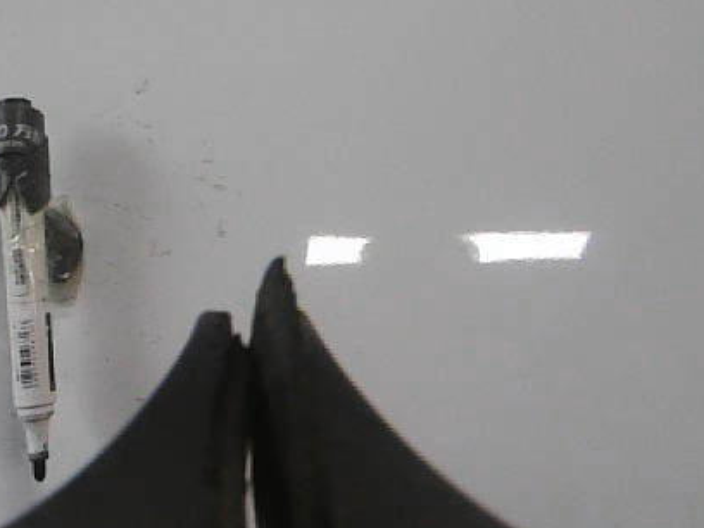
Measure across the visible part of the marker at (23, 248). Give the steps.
True span ≈ 14.2 cm
Edge pixels: (14, 98), (38, 480)
Apparent span = sqrt((38 - 14)^2 + (480 - 98)^2) = 383 px
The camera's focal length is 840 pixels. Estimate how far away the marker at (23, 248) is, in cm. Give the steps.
Depth = focal length * true span / apparent span = 840 * 14.2 / 383 = 31.1 cm
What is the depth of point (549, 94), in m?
0.347
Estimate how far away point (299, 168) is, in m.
0.341
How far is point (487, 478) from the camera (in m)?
0.322
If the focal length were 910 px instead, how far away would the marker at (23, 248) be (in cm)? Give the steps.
Depth = focal length * true span / apparent span = 910 * 14.2 / 383 = 33.7 cm
